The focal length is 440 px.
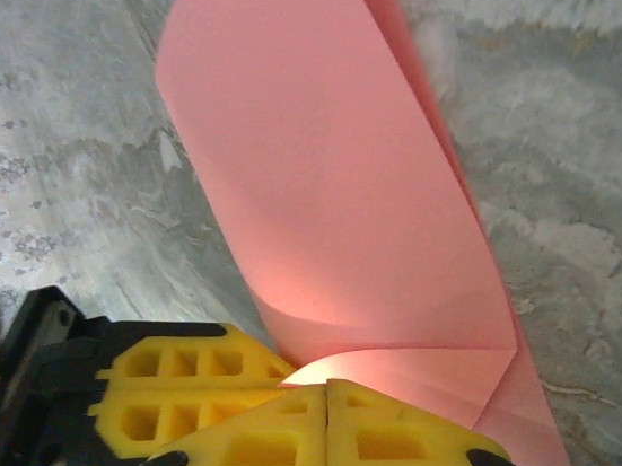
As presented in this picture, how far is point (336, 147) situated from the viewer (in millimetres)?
103

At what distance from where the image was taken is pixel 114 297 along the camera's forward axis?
0.41m

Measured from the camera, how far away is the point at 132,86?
0.664 feet

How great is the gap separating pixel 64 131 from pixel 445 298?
0.38 meters

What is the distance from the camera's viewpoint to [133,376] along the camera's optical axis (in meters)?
0.14

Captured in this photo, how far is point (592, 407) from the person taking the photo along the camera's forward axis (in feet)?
0.23

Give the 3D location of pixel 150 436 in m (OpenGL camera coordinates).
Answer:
(-0.047, -0.059, -0.129)

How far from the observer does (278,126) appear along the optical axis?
12.0cm

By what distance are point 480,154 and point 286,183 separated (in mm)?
62

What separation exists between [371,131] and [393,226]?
0.02 meters

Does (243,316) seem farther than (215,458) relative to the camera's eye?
Yes

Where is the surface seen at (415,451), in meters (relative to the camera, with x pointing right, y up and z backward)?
(0.017, -0.035, -0.070)

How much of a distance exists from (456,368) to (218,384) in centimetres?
7.3

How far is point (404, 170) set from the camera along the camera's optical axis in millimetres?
89

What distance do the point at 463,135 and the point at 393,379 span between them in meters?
0.06

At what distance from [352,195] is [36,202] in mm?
676

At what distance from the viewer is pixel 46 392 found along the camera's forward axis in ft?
0.42

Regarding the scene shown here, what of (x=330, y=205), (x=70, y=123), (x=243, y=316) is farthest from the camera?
(x=70, y=123)

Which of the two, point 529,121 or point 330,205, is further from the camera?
point 330,205

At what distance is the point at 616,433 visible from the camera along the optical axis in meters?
0.07

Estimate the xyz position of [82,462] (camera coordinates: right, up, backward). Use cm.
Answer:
(-5.8, -5.9, -11.3)

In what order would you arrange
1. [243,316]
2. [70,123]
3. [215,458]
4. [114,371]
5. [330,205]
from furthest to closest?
[70,123] → [243,316] → [114,371] → [330,205] → [215,458]

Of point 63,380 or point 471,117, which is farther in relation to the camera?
point 63,380
